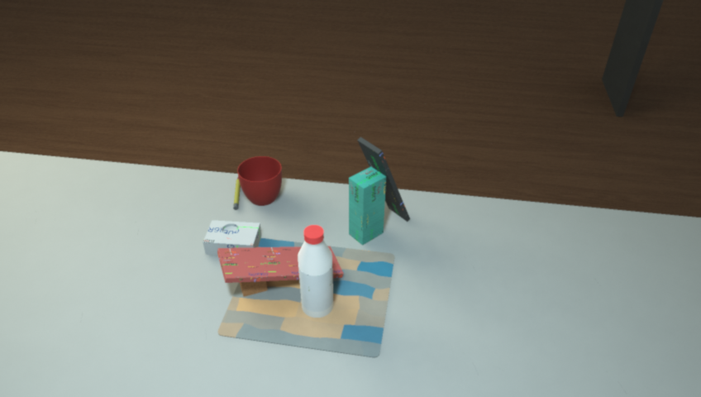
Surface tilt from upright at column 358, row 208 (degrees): 0
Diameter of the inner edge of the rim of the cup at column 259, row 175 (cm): 8
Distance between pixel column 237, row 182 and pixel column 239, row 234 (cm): 19
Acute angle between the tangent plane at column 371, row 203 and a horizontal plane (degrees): 90
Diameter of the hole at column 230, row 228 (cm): 3
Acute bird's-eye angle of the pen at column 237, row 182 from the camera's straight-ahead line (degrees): 5
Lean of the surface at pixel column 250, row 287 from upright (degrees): 0
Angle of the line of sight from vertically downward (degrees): 51
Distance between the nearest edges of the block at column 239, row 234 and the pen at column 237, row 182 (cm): 7
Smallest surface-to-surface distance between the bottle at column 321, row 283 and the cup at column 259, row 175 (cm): 25
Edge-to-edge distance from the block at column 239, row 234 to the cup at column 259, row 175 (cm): 7
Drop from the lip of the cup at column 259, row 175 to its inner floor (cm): 7
